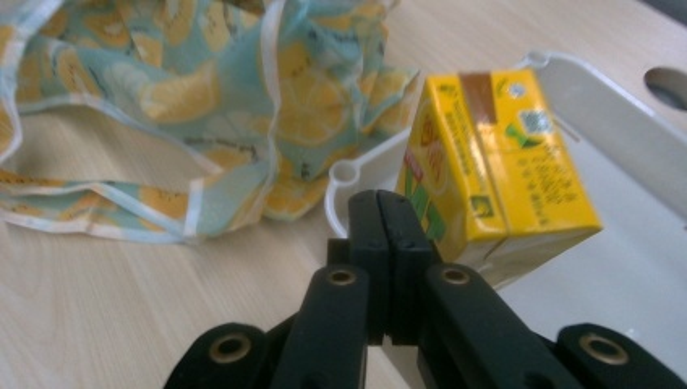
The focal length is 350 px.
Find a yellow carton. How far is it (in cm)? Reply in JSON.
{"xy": [490, 183], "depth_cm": 10.7}
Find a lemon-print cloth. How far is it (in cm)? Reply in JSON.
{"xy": [258, 83], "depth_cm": 15.5}
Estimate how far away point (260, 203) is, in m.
0.182
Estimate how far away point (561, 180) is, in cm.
10.7
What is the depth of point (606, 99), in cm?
23.4
